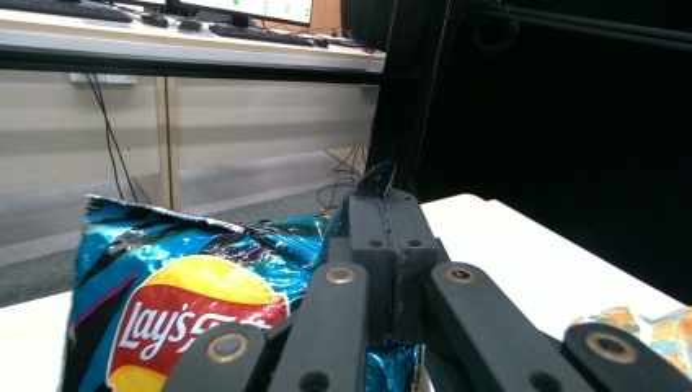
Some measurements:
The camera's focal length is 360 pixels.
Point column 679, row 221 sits 1.05 m from the camera.
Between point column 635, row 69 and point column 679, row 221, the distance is 0.47 m.
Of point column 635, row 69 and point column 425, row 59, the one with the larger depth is point column 425, row 59.
